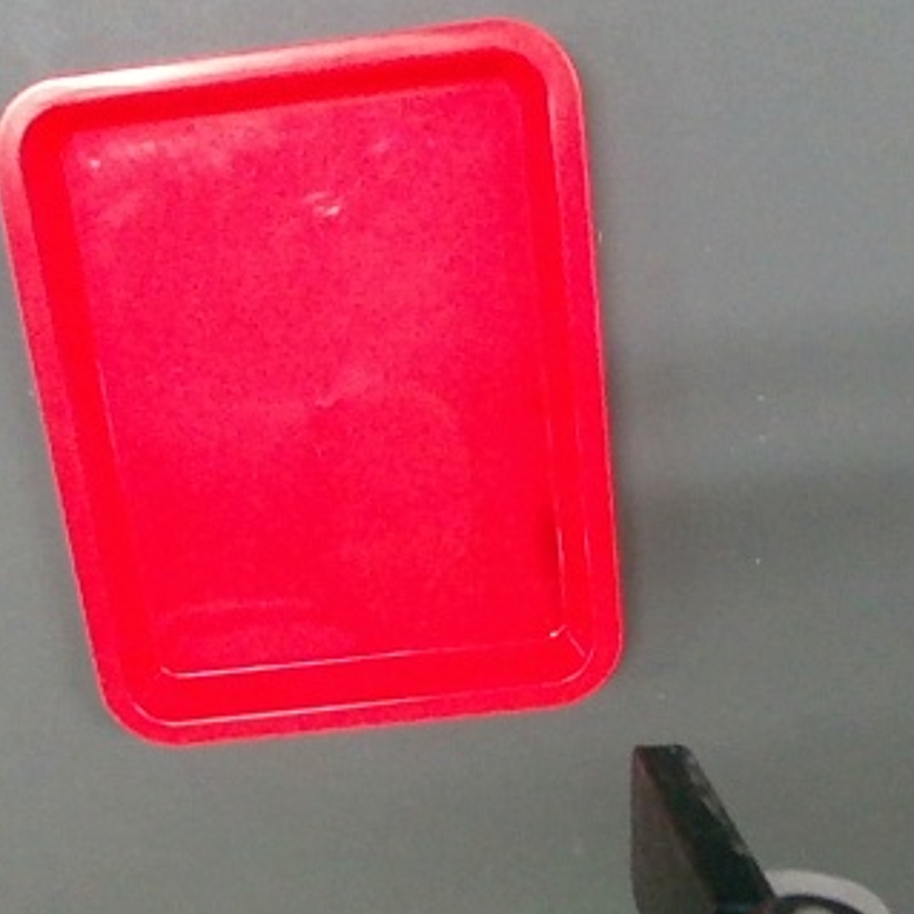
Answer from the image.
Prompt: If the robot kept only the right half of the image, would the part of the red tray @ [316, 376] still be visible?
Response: no

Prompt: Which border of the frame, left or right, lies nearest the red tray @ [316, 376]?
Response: left

